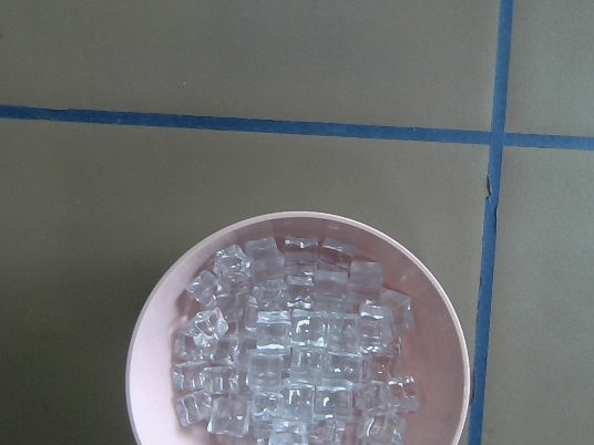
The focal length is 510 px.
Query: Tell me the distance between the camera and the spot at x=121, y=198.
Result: Somewhere near 15.5 inches.
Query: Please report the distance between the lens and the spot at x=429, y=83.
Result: Roughly 15.5 inches from the viewpoint.
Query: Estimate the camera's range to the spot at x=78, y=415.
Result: Close to 15.6 inches.
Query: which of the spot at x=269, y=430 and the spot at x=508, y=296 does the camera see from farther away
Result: It would be the spot at x=508, y=296.
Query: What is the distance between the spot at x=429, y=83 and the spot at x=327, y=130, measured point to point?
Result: roughly 3.4 inches
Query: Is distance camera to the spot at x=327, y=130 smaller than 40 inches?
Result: Yes.
